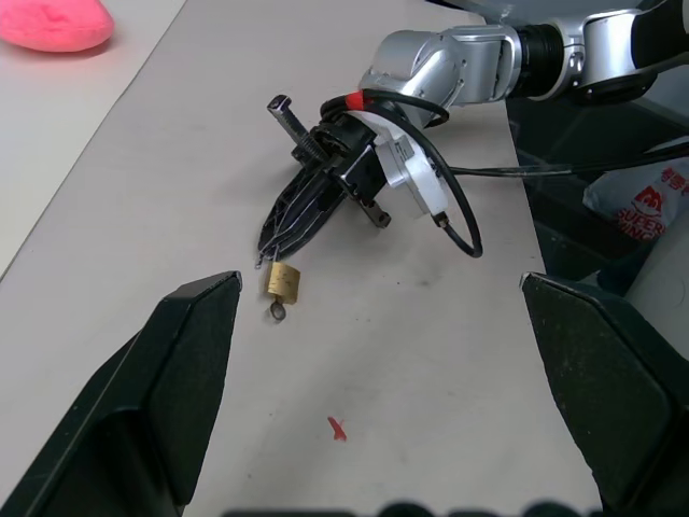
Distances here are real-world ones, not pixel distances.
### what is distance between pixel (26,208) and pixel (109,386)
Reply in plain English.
The distance of pixel (26,208) from pixel (109,386) is about 258 millimeters.

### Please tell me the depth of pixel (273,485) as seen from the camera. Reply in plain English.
In camera coordinates, pixel (273,485) has a depth of 204 millimeters.

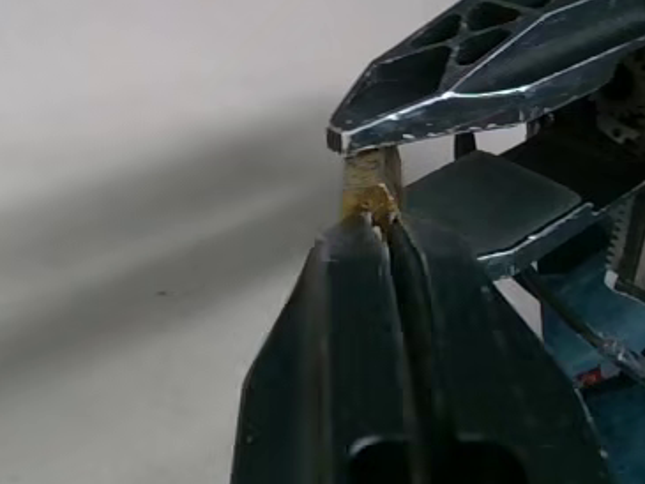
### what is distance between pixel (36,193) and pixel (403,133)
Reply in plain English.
The distance of pixel (36,193) from pixel (403,133) is about 147 millimeters.

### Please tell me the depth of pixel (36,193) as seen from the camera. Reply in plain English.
In camera coordinates, pixel (36,193) has a depth of 212 millimeters.

